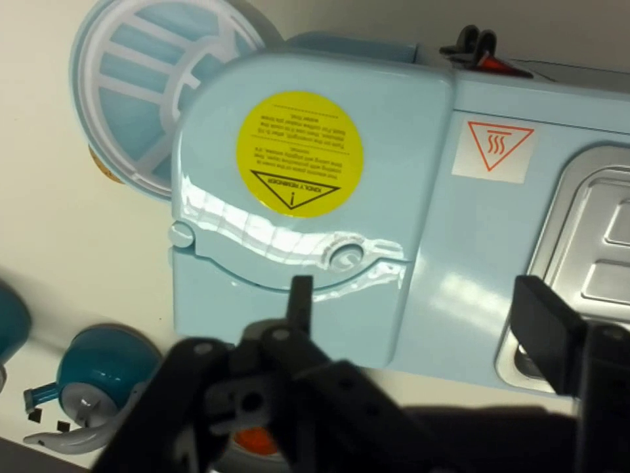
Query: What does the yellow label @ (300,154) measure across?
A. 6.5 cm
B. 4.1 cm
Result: A
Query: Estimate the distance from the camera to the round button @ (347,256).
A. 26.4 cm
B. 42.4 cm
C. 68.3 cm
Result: A
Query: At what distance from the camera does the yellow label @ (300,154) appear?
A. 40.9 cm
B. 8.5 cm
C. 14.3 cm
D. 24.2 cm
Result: D
